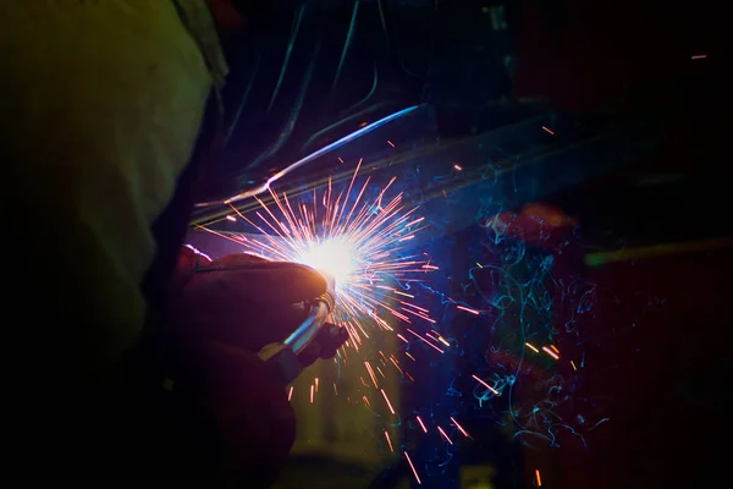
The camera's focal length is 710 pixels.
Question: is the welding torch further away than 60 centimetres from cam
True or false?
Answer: True.

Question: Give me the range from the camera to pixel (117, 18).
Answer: Roughly 57.5 centimetres.

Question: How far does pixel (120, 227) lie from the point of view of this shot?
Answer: Roughly 57.2 centimetres.

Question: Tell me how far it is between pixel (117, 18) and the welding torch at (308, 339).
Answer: Roughly 37.2 centimetres.

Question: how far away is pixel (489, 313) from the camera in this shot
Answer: Roughly 102.5 centimetres.

